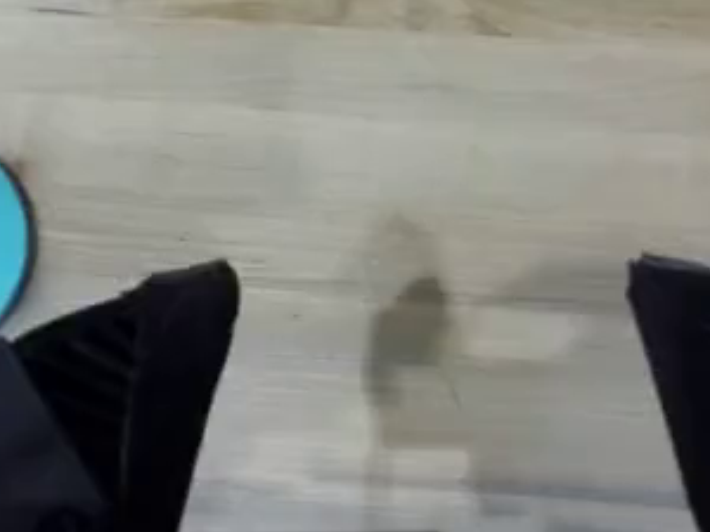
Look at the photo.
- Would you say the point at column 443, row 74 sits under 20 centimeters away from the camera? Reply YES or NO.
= NO
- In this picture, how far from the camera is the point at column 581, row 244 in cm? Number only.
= 41.8
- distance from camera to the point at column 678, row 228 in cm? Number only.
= 41.2
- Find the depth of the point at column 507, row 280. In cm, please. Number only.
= 42.2
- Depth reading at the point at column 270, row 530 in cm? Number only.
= 42.9
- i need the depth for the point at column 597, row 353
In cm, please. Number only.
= 41.4
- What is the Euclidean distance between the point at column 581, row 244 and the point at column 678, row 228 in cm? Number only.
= 4.8
